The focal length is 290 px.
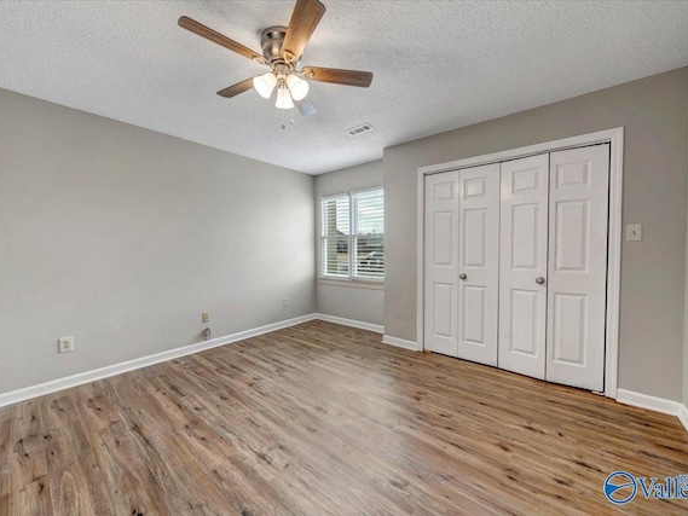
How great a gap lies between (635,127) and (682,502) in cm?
239

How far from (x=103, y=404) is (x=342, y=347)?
7.56 feet

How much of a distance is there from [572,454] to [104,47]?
12.4ft

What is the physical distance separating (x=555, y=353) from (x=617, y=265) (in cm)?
89

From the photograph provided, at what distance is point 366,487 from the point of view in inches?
59.4

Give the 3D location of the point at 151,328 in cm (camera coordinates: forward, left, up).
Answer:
(313, 208, -76)

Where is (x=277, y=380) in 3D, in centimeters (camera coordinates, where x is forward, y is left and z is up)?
(272, 62, -115)

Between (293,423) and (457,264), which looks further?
(457,264)

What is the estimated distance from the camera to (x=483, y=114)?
2755 mm

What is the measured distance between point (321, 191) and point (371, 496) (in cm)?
419

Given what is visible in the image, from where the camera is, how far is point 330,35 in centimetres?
173

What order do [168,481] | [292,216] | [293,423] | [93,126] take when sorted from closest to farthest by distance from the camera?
[168,481] → [293,423] → [93,126] → [292,216]

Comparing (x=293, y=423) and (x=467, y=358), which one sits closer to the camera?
(x=293, y=423)

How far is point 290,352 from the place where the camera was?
344 cm

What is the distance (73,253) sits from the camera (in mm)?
2629

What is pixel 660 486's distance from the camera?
1505mm

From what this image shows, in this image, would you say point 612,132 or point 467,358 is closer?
point 612,132

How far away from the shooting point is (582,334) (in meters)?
2.47

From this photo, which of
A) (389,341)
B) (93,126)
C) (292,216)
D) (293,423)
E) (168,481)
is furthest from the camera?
(292,216)

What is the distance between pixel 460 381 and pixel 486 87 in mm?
2508

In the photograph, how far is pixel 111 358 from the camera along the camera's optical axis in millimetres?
2845

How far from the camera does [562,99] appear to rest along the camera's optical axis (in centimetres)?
249

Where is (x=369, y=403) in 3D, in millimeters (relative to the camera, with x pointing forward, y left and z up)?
(2323, -203, -1160)
